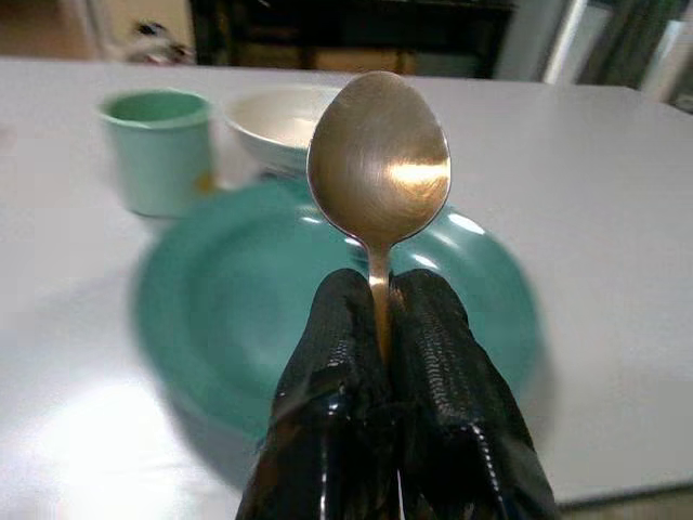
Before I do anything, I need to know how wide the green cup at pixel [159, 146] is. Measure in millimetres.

67 mm

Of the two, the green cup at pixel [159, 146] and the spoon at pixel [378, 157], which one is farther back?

the green cup

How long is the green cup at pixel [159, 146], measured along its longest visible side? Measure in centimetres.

10 cm

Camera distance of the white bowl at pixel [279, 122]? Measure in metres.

0.42 m

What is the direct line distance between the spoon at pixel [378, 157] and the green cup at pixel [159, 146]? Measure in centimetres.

23 cm

